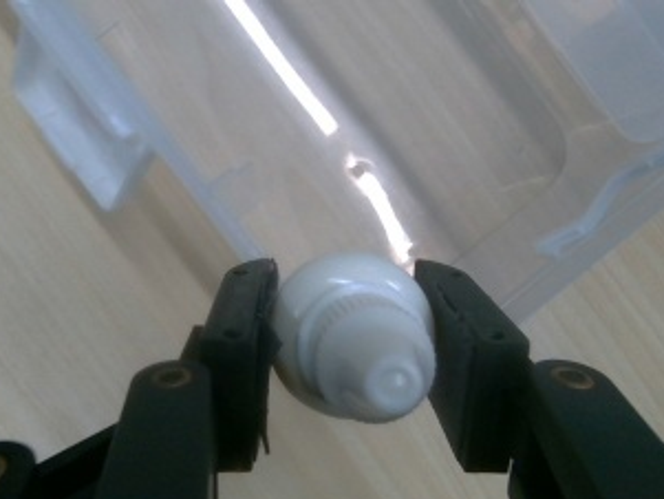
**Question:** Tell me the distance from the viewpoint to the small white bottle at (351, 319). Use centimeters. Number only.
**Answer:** 7.7

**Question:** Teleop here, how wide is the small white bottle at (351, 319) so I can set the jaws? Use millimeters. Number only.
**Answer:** 26

